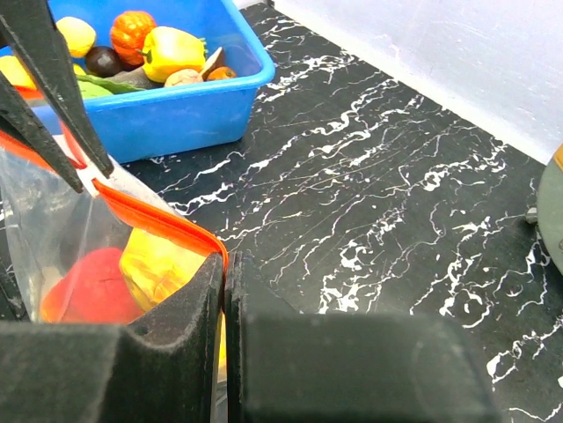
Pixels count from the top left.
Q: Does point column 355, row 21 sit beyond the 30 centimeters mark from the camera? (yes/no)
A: Yes.
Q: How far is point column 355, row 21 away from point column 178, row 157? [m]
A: 0.478 meters.
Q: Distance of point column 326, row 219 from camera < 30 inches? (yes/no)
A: Yes.
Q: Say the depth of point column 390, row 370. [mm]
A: 31 millimeters.
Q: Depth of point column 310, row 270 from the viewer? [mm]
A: 459 millimeters.
